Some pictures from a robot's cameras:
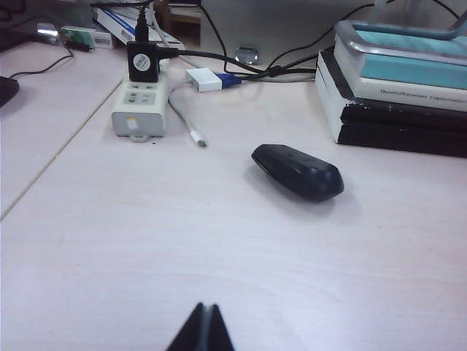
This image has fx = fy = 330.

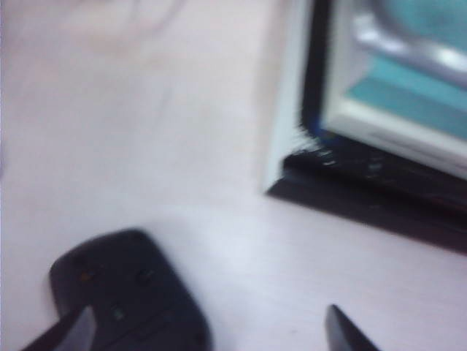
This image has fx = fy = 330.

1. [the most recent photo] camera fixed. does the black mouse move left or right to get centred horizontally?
right
